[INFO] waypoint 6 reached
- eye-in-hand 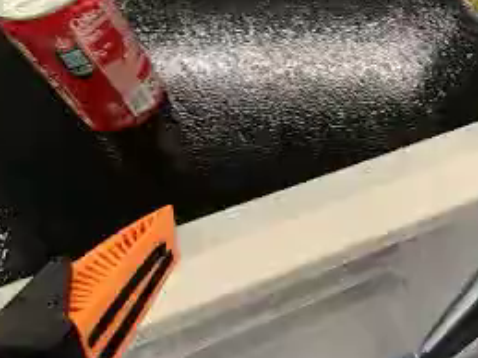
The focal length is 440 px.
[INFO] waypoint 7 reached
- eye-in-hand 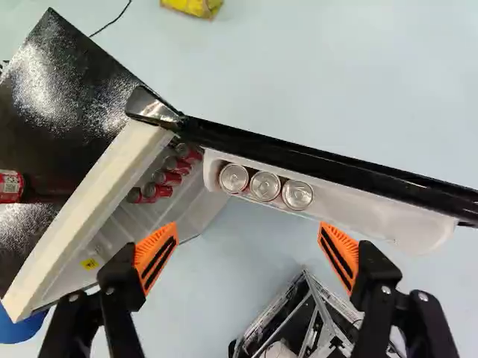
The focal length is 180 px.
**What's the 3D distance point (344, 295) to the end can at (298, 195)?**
around 92.5 centimeters

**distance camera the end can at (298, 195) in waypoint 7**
around 30.7 centimeters

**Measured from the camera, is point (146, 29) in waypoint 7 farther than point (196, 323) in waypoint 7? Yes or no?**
yes

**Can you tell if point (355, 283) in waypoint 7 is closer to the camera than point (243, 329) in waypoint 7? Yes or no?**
yes

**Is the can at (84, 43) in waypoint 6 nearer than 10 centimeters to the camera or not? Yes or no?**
no

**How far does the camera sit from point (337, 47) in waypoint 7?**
around 103.3 centimeters

